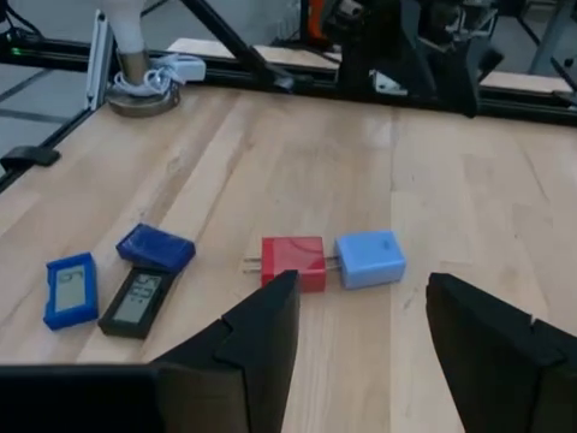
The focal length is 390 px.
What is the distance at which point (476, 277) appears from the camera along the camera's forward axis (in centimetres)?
35.1

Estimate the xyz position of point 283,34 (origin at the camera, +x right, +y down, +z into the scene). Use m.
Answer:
(-0.031, -1.249, 2.688)

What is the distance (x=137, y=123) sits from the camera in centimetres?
55.2

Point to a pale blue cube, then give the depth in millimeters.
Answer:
[369, 257], 338 millimeters

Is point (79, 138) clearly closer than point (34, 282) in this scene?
No

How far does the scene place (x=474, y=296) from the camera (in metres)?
0.082

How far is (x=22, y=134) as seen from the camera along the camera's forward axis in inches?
83.67

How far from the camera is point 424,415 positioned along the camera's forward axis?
0.866 feet

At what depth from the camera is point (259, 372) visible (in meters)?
0.066

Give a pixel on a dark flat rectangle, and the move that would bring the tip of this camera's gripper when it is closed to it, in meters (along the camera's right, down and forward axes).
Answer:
(140, 298), offset (-0.140, 0.048, 0.220)

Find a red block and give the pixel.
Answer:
(293, 261)

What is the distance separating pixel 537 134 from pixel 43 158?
65.2 centimetres

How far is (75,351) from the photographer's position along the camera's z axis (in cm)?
30.8

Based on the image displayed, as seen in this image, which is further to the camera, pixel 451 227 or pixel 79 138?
pixel 79 138

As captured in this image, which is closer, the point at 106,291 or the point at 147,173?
the point at 106,291

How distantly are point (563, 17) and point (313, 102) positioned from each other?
2194 mm

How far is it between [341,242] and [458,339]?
269mm

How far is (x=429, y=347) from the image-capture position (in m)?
0.301

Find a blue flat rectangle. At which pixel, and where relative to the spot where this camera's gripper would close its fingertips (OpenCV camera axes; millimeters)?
(70, 289), offset (-199, 41, 228)

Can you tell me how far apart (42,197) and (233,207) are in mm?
204

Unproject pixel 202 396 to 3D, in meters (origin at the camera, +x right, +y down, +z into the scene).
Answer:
(-0.010, 0.020, 0.045)
